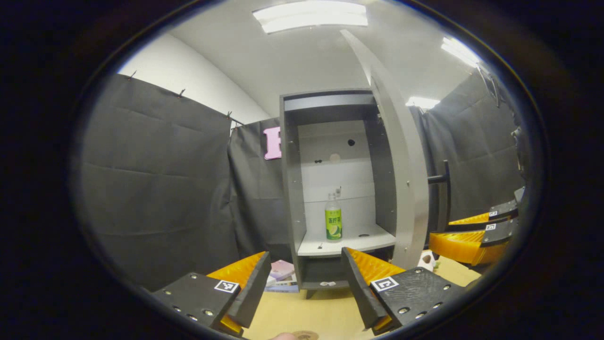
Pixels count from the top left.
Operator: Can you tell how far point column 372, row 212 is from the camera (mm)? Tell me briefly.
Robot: Roughly 657 millimeters.
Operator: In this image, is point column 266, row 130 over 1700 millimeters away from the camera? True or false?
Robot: False
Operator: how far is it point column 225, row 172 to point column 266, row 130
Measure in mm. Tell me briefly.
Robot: Close to 518 millimeters.
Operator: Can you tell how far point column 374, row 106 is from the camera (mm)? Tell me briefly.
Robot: Roughly 472 millimeters.
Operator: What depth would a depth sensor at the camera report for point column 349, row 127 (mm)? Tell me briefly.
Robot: Roughly 721 millimeters.
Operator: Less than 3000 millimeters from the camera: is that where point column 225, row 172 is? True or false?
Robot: True
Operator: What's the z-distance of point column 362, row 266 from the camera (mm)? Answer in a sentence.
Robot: That's 93 millimeters.
